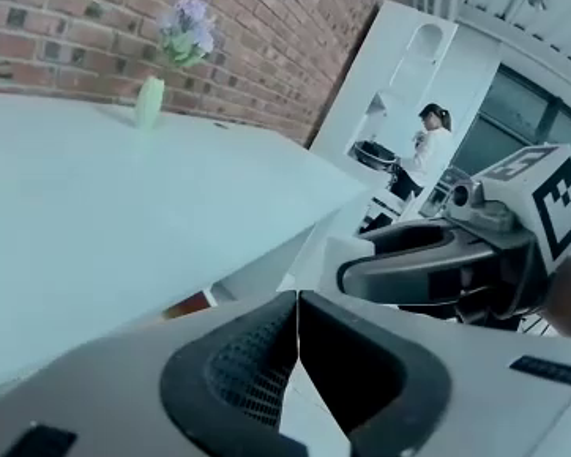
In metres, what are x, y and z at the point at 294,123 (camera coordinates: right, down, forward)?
(0.056, -0.709, 1.505)

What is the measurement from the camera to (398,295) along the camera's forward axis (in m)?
0.152

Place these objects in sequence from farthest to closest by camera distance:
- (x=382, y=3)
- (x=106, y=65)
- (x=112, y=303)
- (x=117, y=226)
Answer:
(x=382, y=3), (x=106, y=65), (x=117, y=226), (x=112, y=303)

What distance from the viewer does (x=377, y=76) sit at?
55.08 inches

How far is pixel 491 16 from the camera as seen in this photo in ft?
5.009

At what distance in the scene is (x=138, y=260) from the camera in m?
0.254

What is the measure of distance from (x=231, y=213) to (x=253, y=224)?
1.75 inches

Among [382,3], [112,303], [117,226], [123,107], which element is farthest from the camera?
[382,3]

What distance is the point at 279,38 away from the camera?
889mm

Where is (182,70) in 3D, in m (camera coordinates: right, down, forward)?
(-0.369, -0.531, 0.668)

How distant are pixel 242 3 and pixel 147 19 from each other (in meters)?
0.381

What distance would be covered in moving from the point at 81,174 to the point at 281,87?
3.761 ft

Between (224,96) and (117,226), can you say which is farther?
(224,96)

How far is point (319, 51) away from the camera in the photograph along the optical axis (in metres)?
1.179

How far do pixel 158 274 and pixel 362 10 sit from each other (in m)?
1.966

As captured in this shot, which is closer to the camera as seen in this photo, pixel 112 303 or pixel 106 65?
pixel 112 303

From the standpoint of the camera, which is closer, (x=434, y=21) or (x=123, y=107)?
(x=123, y=107)

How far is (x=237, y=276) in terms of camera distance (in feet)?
4.022

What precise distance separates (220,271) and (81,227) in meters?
0.179

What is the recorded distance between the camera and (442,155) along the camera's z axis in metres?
1.769

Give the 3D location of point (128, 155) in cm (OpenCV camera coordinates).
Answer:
(-31.4, -13.3, 41.0)

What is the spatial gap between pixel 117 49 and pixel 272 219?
0.643 meters

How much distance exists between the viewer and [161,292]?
0.793ft
